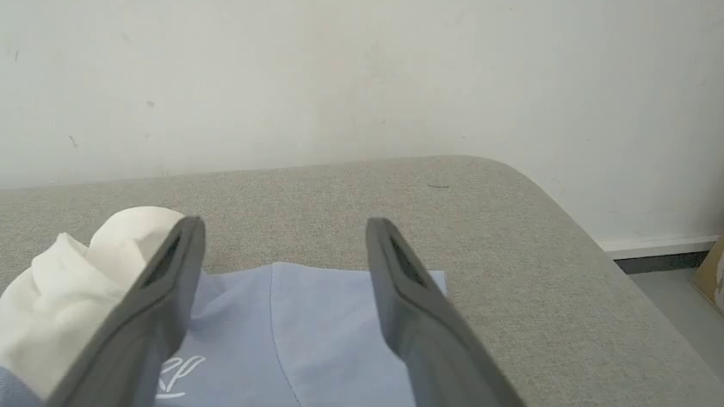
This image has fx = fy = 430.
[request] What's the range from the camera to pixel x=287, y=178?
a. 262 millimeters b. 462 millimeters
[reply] b.
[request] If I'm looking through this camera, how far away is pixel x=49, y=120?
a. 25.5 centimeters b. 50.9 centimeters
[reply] b.
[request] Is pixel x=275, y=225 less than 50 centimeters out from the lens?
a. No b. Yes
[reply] b.
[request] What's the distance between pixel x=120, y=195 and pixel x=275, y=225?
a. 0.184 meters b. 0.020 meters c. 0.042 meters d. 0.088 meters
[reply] a.
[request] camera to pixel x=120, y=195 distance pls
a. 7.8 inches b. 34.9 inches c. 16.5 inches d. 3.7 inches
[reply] c.
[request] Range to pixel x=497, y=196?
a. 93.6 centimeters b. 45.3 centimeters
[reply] b.
